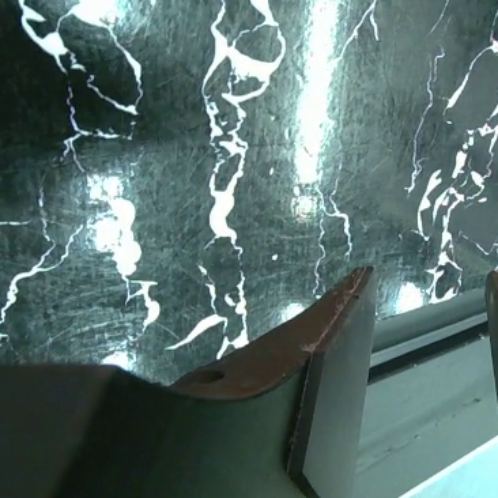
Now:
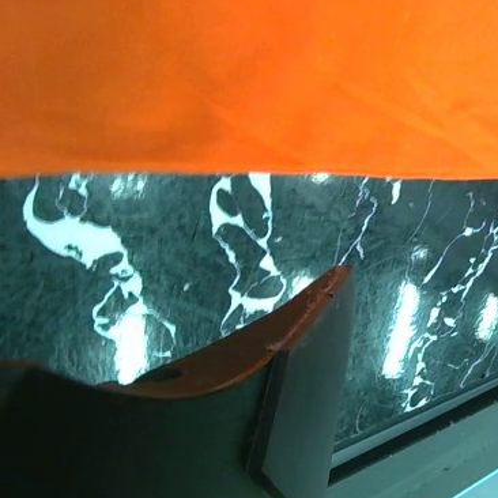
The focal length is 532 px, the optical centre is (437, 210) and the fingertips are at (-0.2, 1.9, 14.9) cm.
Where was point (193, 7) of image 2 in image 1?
out of view
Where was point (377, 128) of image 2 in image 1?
out of view
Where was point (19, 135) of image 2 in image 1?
out of view
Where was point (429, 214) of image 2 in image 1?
[452, 1]
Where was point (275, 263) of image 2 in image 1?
[270, 5]
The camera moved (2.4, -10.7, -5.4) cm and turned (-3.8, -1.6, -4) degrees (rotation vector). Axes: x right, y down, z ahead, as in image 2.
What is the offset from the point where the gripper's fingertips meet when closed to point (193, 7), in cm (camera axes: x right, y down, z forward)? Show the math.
Match in image 1: out of view, so can't triangulate
Depth by eye ≈ 15.5 cm
Right of the camera = (x - centre x) * depth / focal length = (193 - 437) * 15.5 / 532 = -7.1 cm
Down from the camera = (y - centre y) * depth / focal length = (7 - 210) * 15.5 / 532 = -5.9 cm
From the fingertips = (right, down, depth) - fingertips = (-7.1, -5.9, 15.5) - (-0.2, 1.9, 14.9) = (-6.9, -7.8, 0.6) cm
Between the fingers? no
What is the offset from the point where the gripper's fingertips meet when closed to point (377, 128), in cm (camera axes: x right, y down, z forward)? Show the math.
Match in image 1: out of view, so can't triangulate
Depth by eye ≈ 22.3 cm
Right of the camera = (x - centre x) * depth / focal length = (377 - 437) * 22.3 / 532 = -2.5 cm
Down from the camera = (y - centre y) * depth / focal length = (128 - 210) * 22.3 / 532 = -3.4 cm
From the fingertips = (right, down, depth) - fingertips = (-2.5, -3.4, 22.3) - (-0.2, 1.9, 14.9) = (-2.3, -5.3, 7.4) cm
Between the fingers? no
